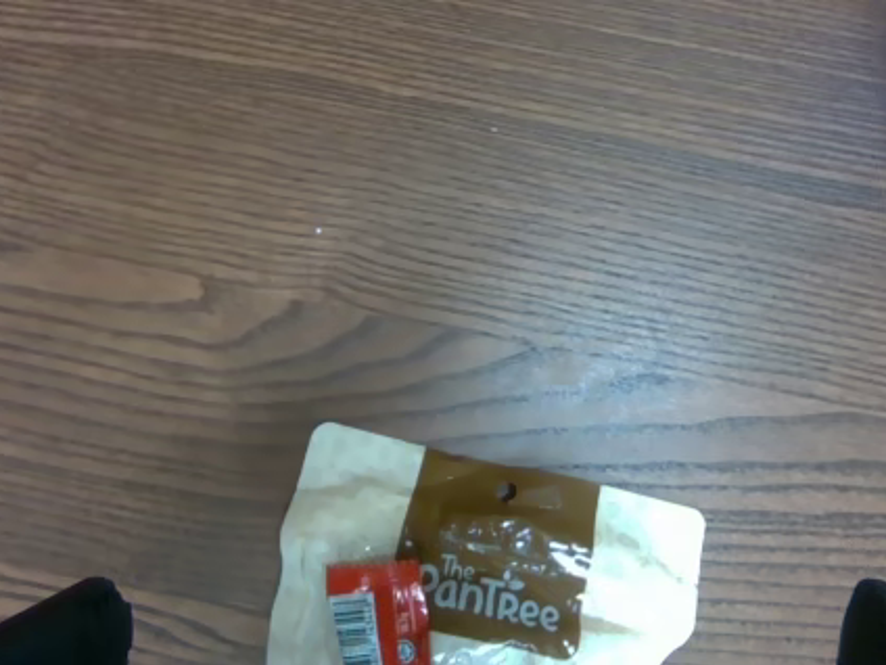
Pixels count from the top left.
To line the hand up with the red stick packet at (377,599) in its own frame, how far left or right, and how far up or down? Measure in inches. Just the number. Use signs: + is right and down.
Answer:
[-1.3, 3.8]
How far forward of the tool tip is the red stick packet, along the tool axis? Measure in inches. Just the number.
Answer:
4.1
